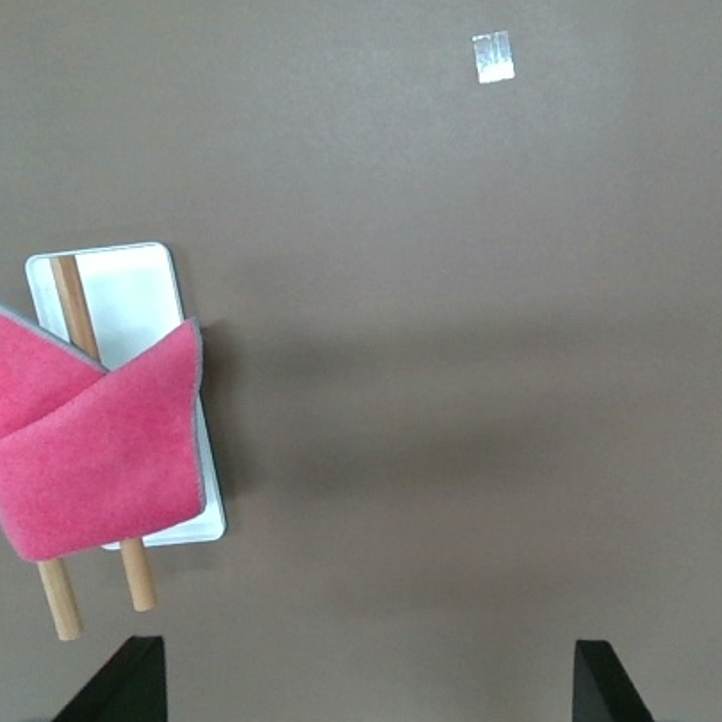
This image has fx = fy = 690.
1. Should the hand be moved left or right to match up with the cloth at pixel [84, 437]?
left
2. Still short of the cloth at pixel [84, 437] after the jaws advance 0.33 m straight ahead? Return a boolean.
False
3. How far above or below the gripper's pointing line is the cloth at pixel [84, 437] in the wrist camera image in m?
up: 0.012
